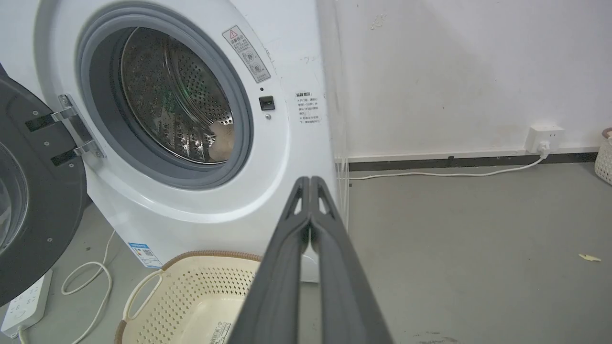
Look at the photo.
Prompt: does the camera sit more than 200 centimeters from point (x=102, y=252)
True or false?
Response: false

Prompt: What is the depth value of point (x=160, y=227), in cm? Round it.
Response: Somewhere near 57 centimeters.

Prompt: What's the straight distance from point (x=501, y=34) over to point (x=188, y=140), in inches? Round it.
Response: approx 37 inches

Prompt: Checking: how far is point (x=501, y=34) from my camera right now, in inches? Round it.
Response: 26 inches.

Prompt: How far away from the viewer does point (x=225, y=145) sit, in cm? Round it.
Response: 65 centimeters.

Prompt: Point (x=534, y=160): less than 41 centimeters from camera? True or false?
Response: false

